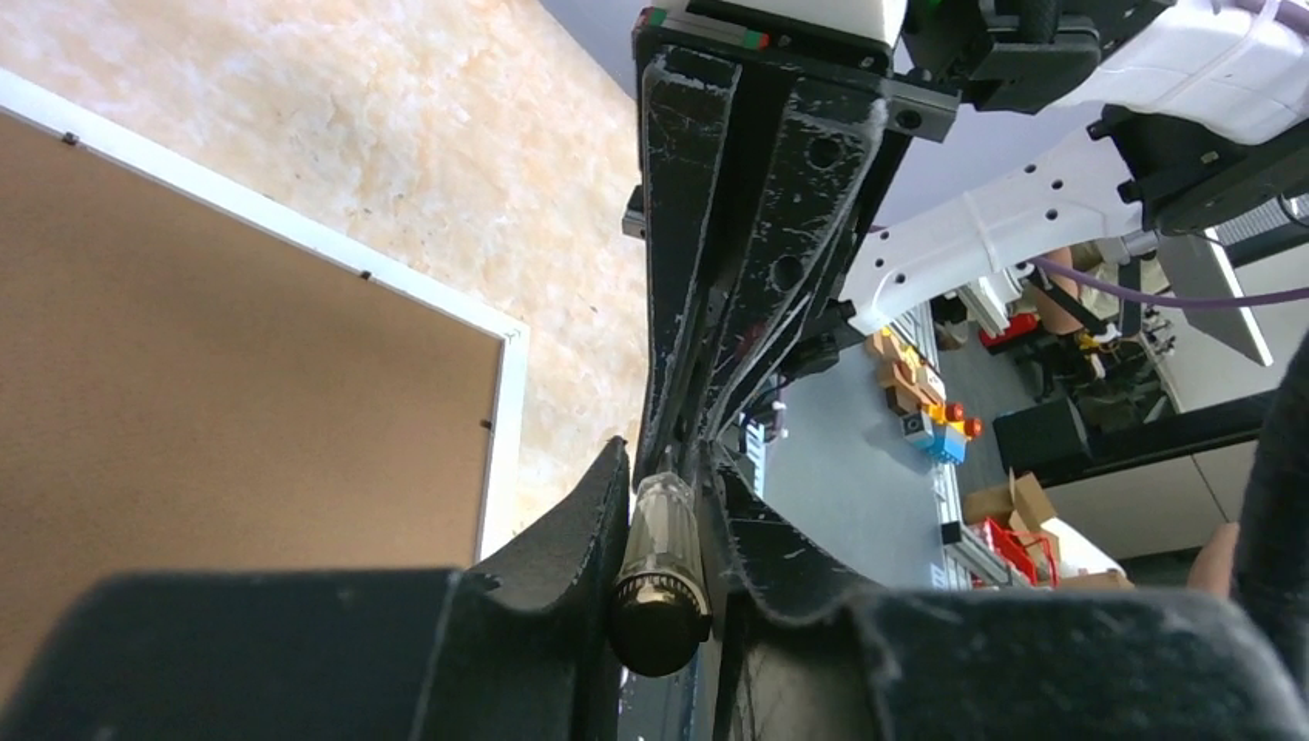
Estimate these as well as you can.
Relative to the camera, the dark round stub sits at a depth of 3.5 in.
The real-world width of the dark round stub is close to 0.5 in.
